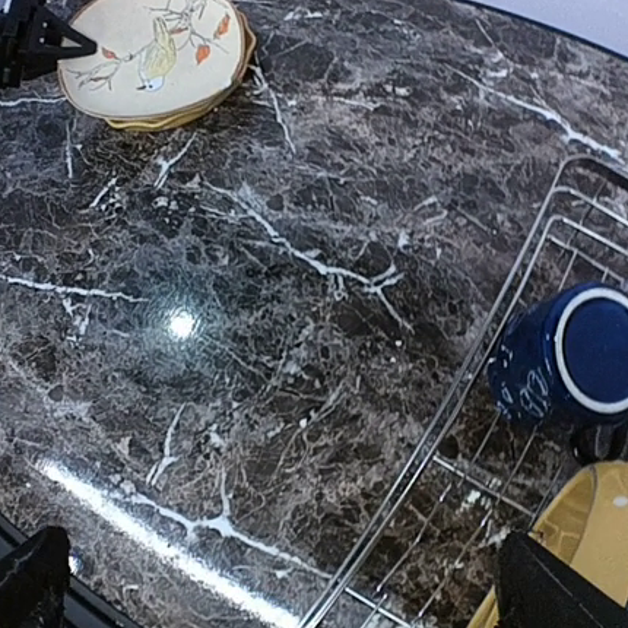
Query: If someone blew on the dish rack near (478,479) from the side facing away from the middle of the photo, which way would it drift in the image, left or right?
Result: left
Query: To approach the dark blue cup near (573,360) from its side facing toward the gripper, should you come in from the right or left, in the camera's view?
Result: left
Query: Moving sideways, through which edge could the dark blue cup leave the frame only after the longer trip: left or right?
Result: left
